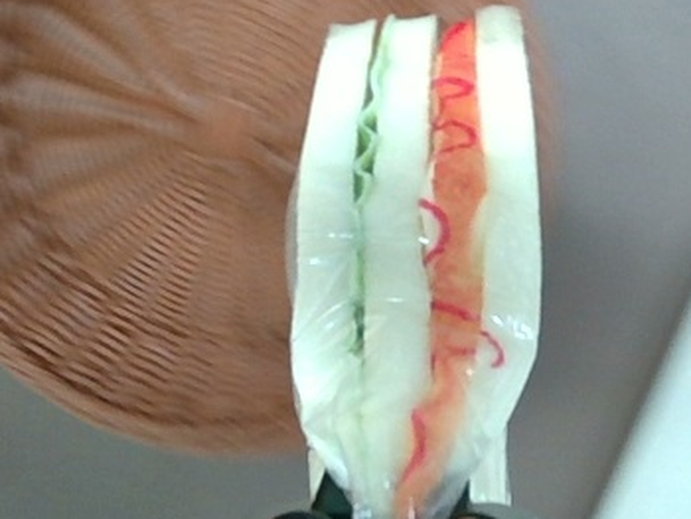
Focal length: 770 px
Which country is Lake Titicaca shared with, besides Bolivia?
Peru
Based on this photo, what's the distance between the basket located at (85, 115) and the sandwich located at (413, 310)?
Approximately 29.2 centimetres.
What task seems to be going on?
Moving a wrapped sandwich, near a basket
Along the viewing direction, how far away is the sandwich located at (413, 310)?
Roughly 14.3 centimetres from the viewpoint.
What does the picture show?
A gripper holds a plastic-wrapped sandwich above a gray surface, with a brown wicker basket beside it.
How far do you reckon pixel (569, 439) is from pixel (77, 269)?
Around 26.8 centimetres.
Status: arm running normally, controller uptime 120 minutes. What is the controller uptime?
120 minutes
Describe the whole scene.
A wrapped sandwich with white bread and green and orange-red fillings is held upright in a dark gripper at the bottom of the view. Behind it on the left is a round, brown woven basket. The background is a plain gray surface, with a lighter area at the lower right.
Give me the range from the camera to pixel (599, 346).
It's roughly 38.3 centimetres from the lens.
